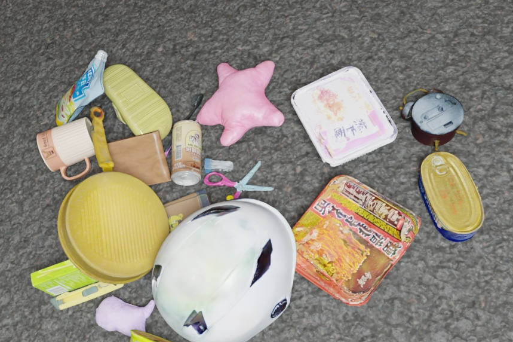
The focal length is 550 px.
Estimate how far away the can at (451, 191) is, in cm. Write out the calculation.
Opposite edges: (429, 154), (471, 238)
Real span ≈ 15.3 cm
Apparent span = √((471 - 429)² + (238 - 154)²) = 94 px
Depth = focal length × real span / apparent span = 550 × 15.3 / 94 = 89.5 cm
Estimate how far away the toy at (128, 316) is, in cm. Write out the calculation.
Opposite edges: (96, 310), (150, 315)
Real span ≈ 9.8 cm
Apparent span = √((150 - 96)² + (315 - 310)²) = 54 px
Depth = focal length × real span / apparent span = 550 × 9.8 / 54 = 99.8 cm
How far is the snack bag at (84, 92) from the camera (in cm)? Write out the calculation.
Opposite edges: (107, 56), (56, 123)
Real span ≈ 17.2 cm
Apparent span = √((107 - 56)² + (123 - 56)²) = 84 px
Depth = focal length × real span / apparent span = 550 × 17.2 / 84 = 112.6 cm
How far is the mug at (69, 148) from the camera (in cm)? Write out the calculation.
Opposite edges: (37, 145), (91, 126)
Real span ≈ 11.9 cm
Apparent span = √((91 - 37)² + (145 - 126)²) = 57 px
Depth = focal length × real span / apparent span = 550 × 11.9 / 57 = 114.8 cm
